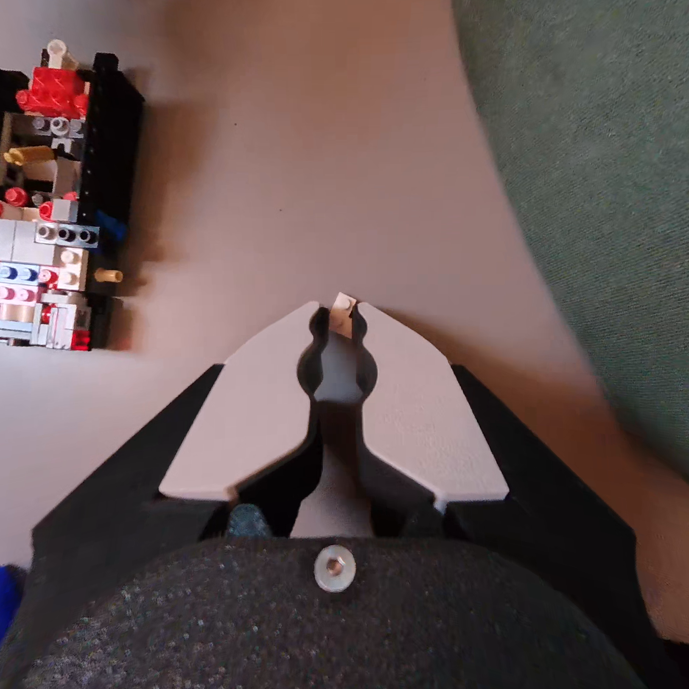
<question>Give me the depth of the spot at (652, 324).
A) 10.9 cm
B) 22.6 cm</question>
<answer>A</answer>
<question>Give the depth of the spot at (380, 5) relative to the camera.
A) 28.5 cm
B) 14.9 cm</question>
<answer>B</answer>
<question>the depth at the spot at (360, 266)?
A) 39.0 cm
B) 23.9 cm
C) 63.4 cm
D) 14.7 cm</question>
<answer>D</answer>
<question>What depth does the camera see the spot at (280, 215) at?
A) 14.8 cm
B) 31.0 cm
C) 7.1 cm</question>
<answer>A</answer>
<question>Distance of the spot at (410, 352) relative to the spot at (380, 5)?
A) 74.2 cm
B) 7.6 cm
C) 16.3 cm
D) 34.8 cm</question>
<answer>C</answer>
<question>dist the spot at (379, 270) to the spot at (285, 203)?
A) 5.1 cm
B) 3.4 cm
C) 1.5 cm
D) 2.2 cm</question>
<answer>A</answer>
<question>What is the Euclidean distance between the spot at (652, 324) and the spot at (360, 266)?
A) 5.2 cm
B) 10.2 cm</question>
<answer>B</answer>
